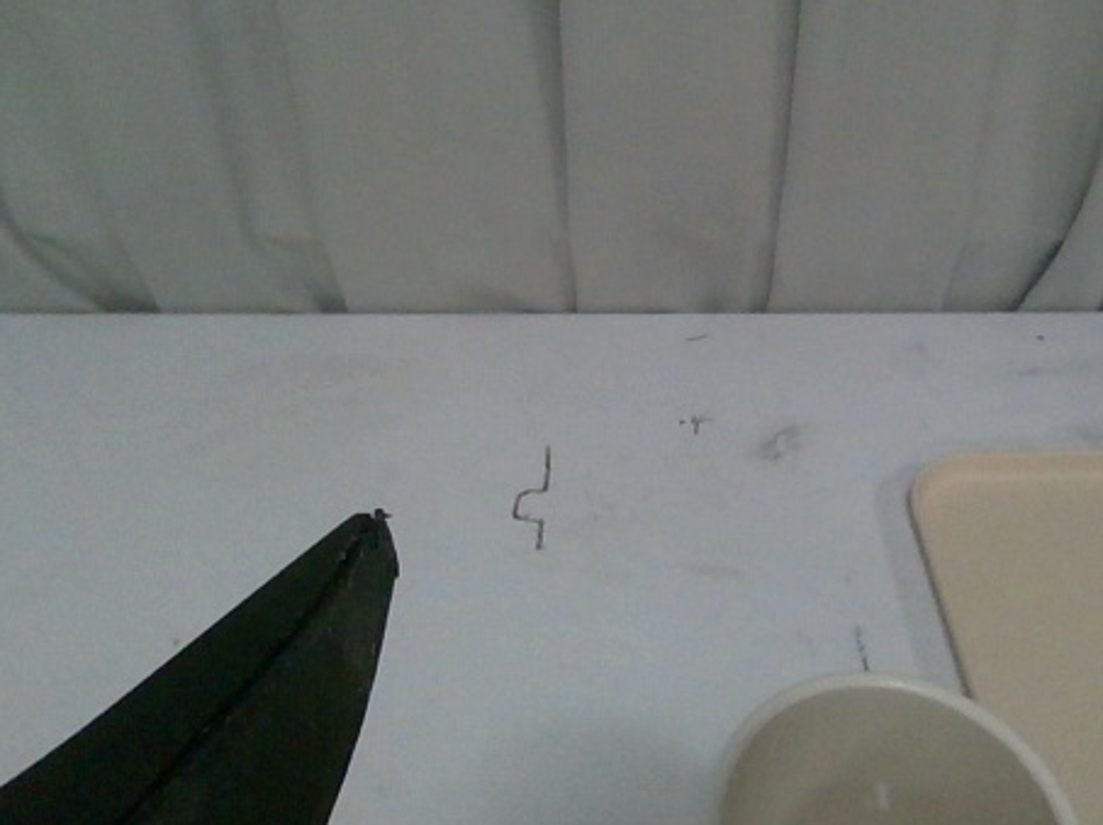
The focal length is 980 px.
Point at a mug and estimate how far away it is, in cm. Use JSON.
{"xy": [892, 779], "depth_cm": 30.1}
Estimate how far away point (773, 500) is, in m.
0.470
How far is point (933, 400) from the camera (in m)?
0.537
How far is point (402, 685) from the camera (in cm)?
38.0
